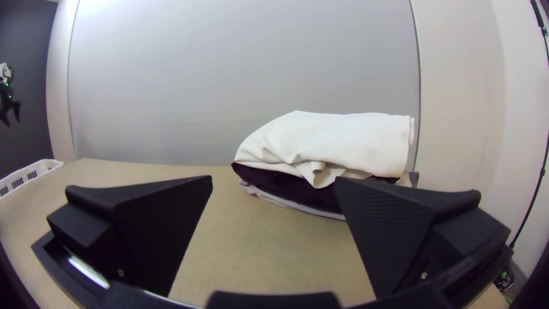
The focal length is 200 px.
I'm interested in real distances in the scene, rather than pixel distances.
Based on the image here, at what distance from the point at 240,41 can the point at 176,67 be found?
0.26 metres

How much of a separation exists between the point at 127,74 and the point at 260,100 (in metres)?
0.61

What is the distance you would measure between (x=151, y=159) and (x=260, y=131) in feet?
1.95

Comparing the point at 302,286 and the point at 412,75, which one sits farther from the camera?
the point at 412,75

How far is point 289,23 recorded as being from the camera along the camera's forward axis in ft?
1.97

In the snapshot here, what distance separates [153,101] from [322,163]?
69.9 cm

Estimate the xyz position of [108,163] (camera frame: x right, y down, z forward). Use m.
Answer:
(-0.646, 0.127, 0.553)

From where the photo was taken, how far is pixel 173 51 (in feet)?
2.07

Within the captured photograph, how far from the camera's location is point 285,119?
43.6 centimetres

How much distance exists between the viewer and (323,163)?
0.28 m

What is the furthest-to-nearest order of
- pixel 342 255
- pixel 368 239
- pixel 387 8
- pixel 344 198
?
pixel 387 8
pixel 342 255
pixel 344 198
pixel 368 239

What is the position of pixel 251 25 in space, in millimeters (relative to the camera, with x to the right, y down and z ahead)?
(-82, -366, 607)

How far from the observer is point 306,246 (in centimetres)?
24.4

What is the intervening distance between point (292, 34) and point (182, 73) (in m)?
0.42

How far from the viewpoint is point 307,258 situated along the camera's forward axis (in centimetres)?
21.9

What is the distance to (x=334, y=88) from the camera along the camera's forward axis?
0.64 metres

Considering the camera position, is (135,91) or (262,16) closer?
(262,16)

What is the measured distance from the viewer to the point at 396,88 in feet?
2.06

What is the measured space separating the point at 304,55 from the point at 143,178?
2.096 feet

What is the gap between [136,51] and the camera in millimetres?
631

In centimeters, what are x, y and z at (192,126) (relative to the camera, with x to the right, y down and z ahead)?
(-30.5, -1.9, 68.4)

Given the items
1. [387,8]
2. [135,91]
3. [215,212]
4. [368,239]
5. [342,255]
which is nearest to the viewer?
[368,239]

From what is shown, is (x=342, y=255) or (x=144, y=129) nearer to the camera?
(x=342, y=255)
